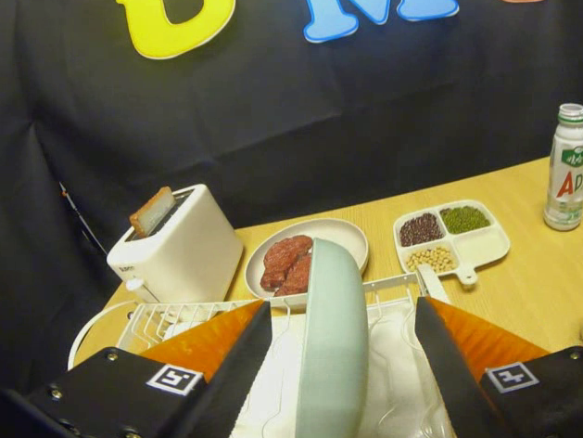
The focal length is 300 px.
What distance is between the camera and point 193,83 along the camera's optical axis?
0.59 metres

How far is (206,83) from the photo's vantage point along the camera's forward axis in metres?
0.59

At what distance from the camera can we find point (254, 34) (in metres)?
0.52

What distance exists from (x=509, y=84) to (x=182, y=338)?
792 mm

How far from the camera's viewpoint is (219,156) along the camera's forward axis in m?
0.67

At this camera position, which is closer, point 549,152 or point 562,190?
point 562,190

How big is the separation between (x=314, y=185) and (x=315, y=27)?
403 millimetres

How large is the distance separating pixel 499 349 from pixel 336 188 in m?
0.63

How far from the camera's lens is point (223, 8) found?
0.49 meters

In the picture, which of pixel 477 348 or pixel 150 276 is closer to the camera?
pixel 477 348

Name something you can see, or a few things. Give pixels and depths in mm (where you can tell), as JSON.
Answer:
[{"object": "white wire dish rack", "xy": [398, 433]}, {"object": "pale green plate", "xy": [332, 349]}, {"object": "white toaster", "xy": [179, 252], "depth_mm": 385}, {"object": "small drink bottle", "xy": [567, 169], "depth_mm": 253}]

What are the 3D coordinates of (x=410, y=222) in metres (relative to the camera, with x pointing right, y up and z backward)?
(0.188, -0.009, -0.460)

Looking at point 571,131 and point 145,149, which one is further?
point 145,149

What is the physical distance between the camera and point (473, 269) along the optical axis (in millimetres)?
317

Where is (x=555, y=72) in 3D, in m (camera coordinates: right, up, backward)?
(0.644, 0.407, -0.452)

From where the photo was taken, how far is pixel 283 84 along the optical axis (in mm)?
577

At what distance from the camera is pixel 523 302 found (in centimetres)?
26.0

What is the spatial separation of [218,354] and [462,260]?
33.6cm
